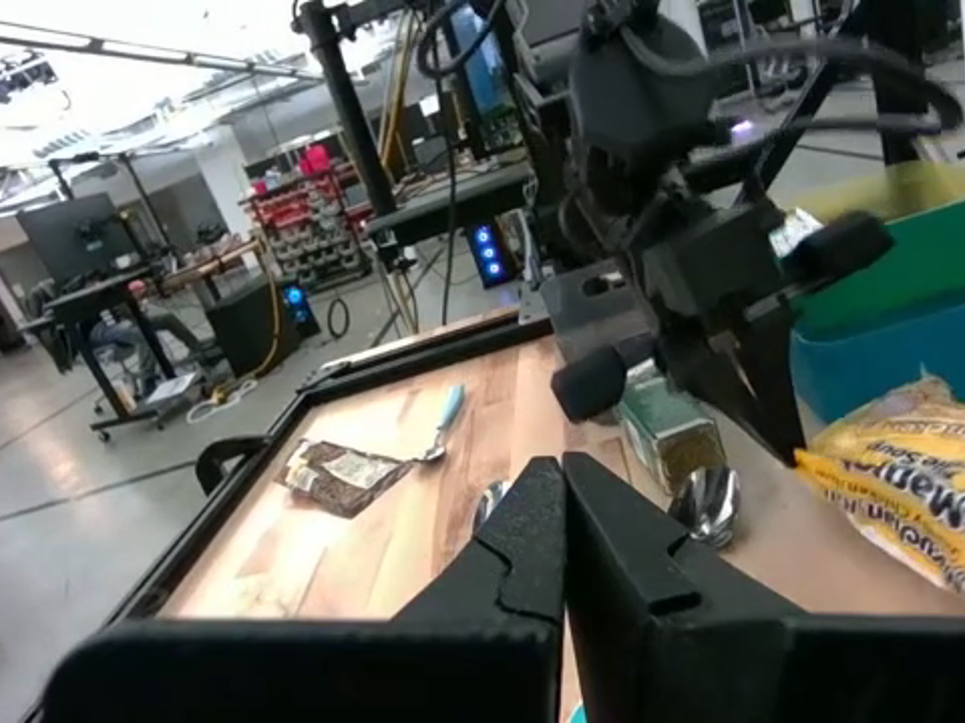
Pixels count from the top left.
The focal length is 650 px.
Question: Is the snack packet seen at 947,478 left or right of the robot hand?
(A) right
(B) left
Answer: (A) right

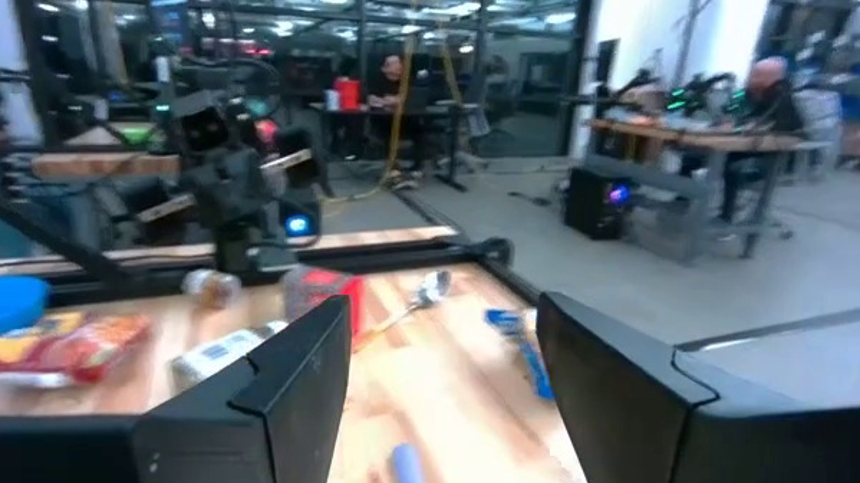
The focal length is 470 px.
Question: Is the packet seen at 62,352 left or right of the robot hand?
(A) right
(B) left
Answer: (B) left

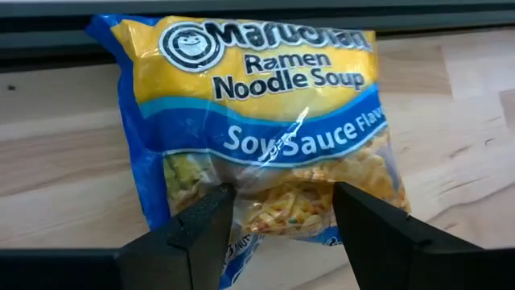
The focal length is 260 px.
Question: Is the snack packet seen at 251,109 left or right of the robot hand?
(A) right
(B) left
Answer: (B) left

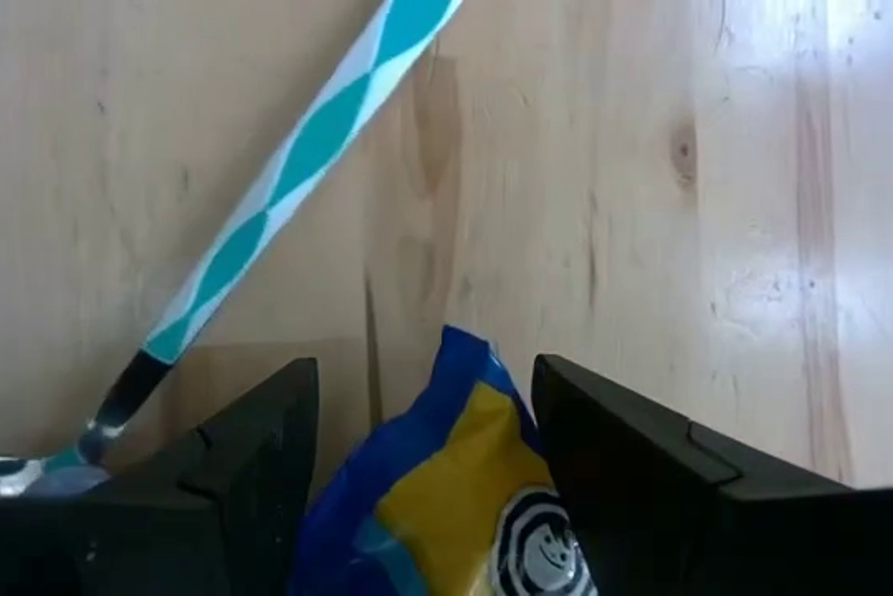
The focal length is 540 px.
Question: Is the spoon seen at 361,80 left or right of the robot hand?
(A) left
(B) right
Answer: (A) left

